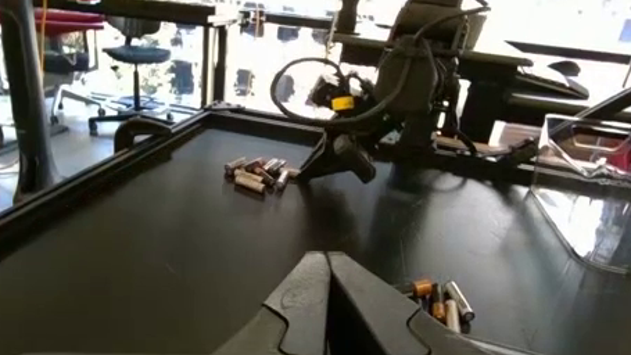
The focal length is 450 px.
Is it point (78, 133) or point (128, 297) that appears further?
point (78, 133)

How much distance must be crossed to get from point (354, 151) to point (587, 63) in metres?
3.16

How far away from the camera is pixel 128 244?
411 millimetres

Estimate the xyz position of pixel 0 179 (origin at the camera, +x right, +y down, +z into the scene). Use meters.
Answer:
(-1.793, 0.009, 2.377)

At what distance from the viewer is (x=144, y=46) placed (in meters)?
3.34

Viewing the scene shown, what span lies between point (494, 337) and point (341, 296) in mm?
331

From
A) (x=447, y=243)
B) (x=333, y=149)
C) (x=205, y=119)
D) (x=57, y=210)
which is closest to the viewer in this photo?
(x=57, y=210)

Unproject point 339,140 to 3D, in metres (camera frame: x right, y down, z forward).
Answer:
(0.028, -0.046, 0.580)

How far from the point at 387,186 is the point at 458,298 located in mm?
267

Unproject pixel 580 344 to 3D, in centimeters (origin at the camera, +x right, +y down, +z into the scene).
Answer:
(21.0, 13.4, 37.2)

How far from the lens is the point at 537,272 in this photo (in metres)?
0.47

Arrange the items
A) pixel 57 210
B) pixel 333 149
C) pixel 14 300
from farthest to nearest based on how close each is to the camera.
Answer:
pixel 333 149 → pixel 57 210 → pixel 14 300

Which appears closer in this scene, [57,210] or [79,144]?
[57,210]

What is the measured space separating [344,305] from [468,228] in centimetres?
49.8

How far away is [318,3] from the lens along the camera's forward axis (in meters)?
3.10

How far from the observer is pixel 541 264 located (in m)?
0.49

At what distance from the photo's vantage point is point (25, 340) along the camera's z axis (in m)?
0.29

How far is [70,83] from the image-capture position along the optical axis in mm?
3358

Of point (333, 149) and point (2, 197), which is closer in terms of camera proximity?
point (333, 149)

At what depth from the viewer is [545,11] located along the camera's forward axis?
120.66 inches

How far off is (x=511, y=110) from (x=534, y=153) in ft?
1.31

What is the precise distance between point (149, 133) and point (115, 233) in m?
0.26

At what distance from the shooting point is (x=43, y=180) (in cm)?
216.8
